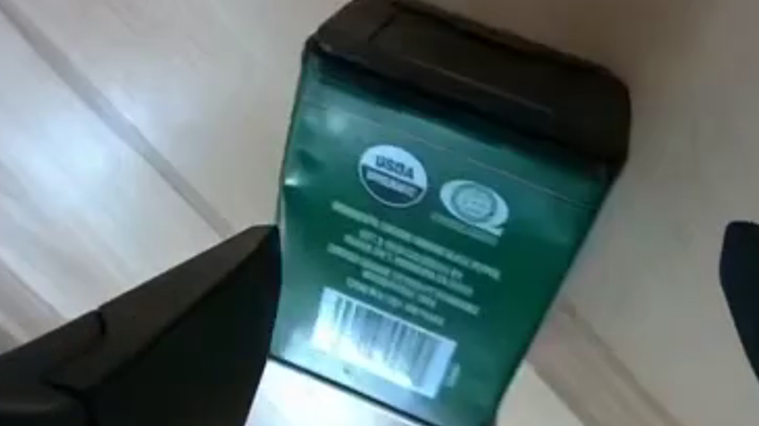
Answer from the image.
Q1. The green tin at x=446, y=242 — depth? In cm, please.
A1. Looks like 12.4 cm.

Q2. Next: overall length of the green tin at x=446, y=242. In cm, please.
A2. About 8.5 cm.

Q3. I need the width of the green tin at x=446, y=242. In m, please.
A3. roughly 0.056 m

